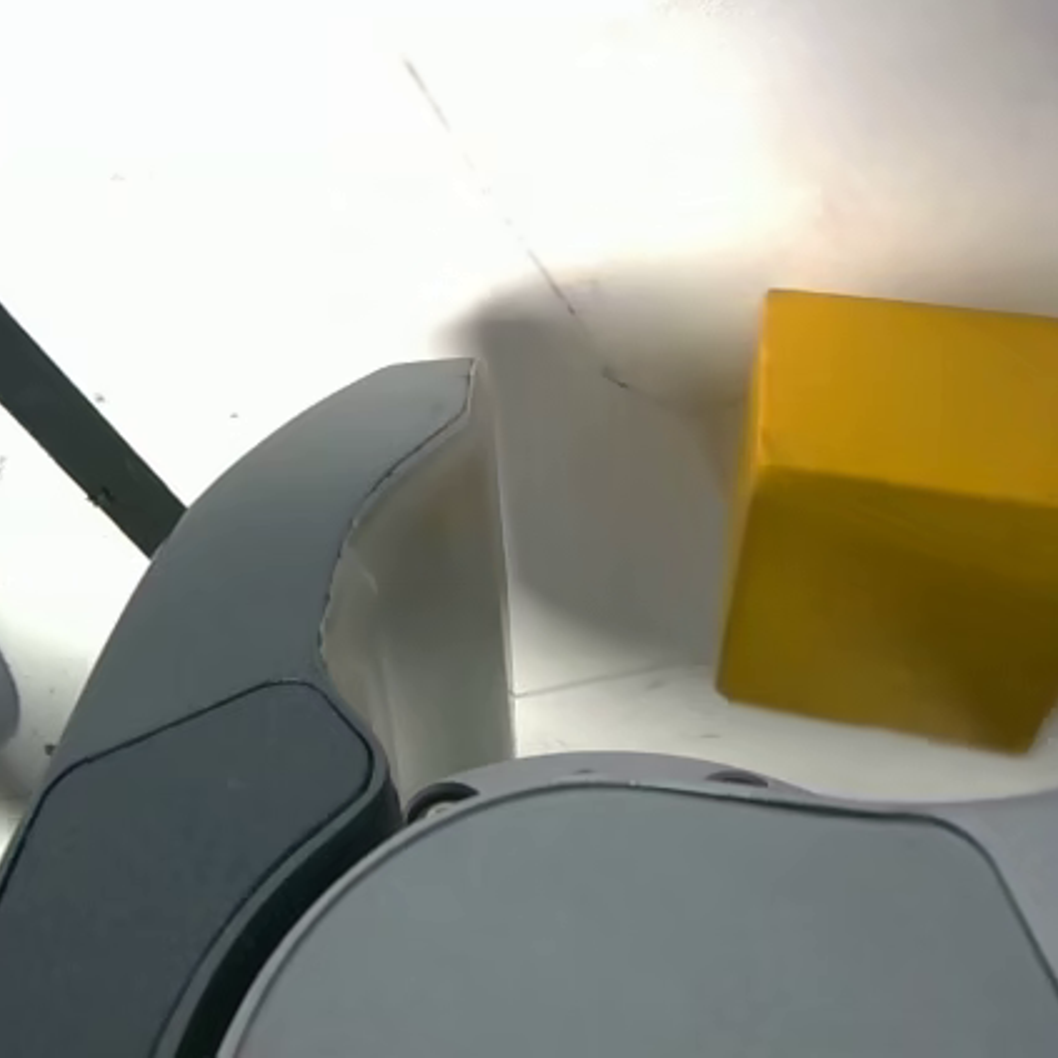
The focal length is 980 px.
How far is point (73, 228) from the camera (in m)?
0.160
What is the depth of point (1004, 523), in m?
0.100
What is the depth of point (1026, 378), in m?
0.115
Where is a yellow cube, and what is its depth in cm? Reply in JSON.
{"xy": [929, 508], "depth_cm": 10.1}
